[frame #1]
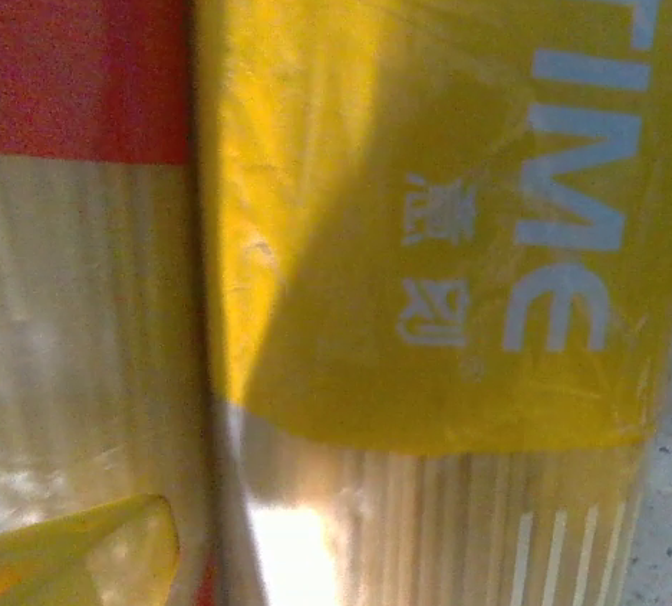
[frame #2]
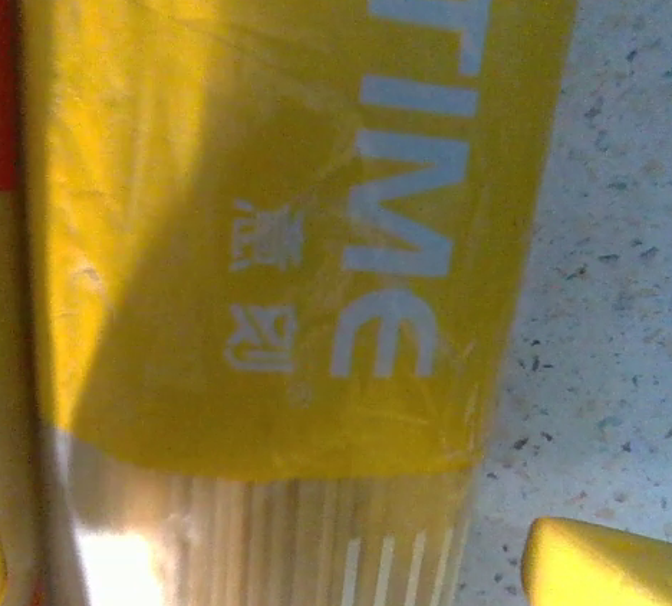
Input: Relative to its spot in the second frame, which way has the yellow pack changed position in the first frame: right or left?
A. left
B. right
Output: B
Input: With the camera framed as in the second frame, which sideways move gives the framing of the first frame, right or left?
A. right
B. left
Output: B
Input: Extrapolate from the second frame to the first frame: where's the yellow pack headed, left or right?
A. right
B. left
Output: A
